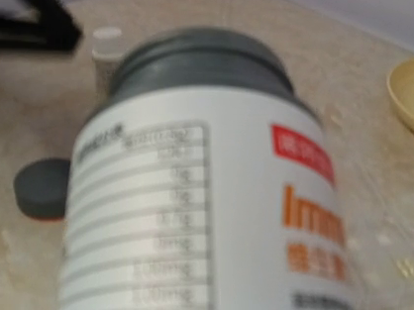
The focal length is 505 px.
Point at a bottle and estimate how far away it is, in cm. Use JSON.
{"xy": [205, 202], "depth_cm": 6.9}
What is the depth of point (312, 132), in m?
0.09
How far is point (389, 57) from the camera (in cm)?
58.9
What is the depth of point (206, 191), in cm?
7.0
